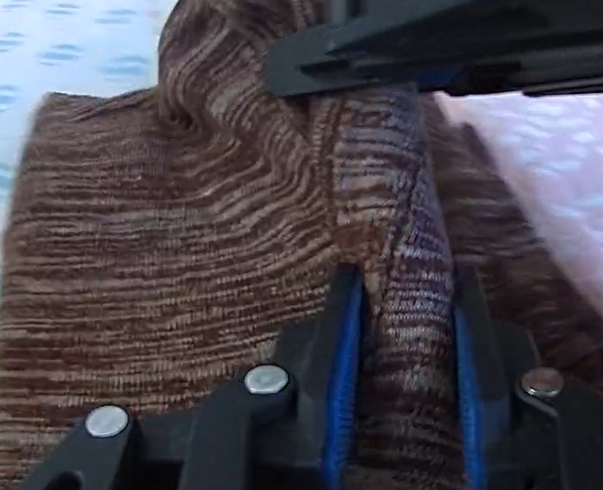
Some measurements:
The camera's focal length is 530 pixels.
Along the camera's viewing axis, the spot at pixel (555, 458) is 6 cm out.
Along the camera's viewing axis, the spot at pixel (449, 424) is 10 cm out.
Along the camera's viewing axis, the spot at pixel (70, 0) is 38 cm out.
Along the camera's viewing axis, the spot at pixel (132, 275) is 18 cm out.
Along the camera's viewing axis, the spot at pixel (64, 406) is 15 cm out.
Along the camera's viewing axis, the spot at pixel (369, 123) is 13 cm out.
